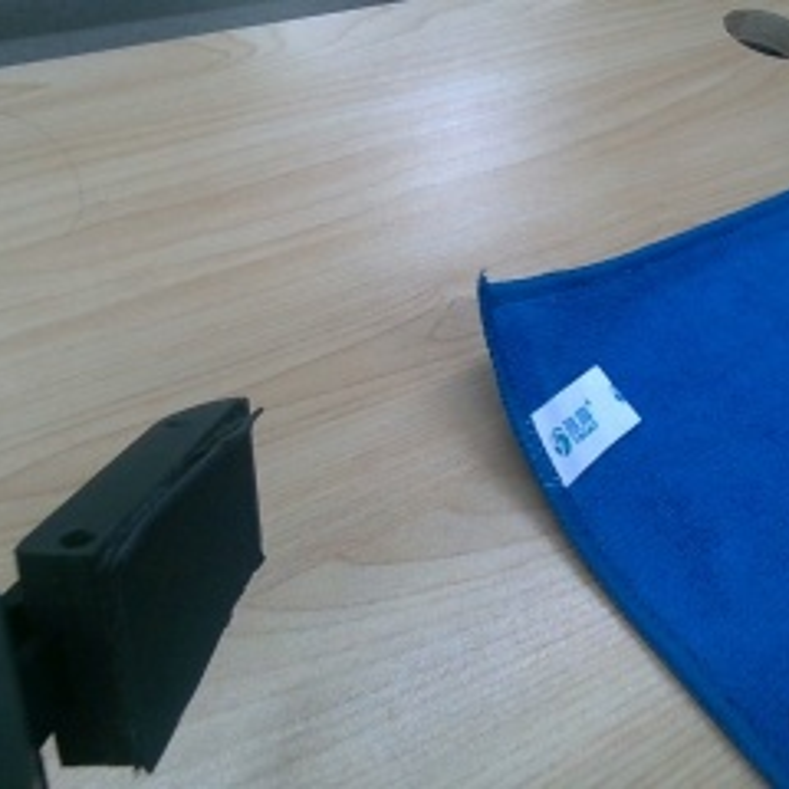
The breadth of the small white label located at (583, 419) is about 2 cm.
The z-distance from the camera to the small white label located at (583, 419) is 20 cm.
